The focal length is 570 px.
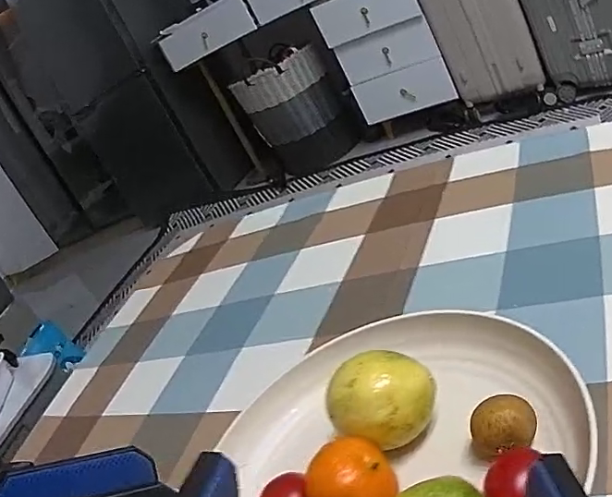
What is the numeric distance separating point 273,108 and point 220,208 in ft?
1.714

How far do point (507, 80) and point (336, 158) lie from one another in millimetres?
757

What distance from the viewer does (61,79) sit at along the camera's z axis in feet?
8.107

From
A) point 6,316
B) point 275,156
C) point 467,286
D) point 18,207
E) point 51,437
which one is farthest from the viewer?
point 18,207

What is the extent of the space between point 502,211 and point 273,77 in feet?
6.013

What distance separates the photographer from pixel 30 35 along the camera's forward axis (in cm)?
237.1

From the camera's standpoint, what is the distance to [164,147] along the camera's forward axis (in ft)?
8.181

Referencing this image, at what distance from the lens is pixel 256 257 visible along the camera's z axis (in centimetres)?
58.3

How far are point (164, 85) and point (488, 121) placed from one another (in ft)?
4.393

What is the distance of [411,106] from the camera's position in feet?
6.749

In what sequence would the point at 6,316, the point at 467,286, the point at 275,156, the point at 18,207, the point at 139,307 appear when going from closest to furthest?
the point at 467,286 < the point at 139,307 < the point at 6,316 < the point at 275,156 < the point at 18,207

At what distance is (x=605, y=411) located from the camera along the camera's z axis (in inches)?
9.21

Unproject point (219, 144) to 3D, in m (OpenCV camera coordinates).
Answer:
(-0.392, -0.470, 2.514)

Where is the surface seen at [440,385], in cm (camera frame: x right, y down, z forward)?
(7.3, 7.5, 29.7)

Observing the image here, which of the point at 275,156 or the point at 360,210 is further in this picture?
the point at 275,156

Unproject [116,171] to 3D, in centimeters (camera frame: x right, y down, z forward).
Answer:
(-94.5, -39.8, 270.2)

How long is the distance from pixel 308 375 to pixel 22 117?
3.136 meters

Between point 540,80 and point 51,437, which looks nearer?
point 51,437

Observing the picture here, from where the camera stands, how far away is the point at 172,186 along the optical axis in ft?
8.581

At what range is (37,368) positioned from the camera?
96.1 cm

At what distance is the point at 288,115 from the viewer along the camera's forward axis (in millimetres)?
2207

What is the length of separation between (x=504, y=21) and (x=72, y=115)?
1981mm

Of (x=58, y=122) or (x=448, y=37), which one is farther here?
(x=58, y=122)
